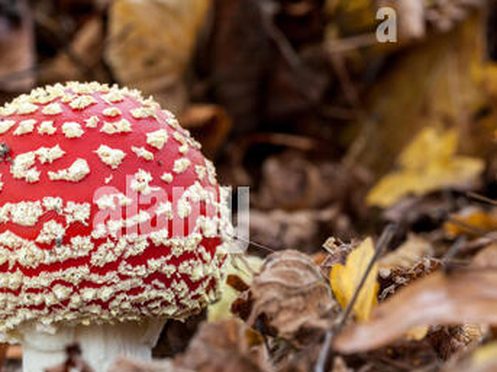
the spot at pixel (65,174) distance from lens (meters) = 0.258
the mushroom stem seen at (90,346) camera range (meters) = 0.278
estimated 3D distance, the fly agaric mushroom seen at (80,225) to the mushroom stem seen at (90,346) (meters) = 0.037
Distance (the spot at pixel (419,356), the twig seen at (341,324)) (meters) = 0.017
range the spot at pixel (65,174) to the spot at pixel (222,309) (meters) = 0.071
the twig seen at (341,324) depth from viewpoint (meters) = 0.230
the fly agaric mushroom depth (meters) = 0.256
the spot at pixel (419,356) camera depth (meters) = 0.229
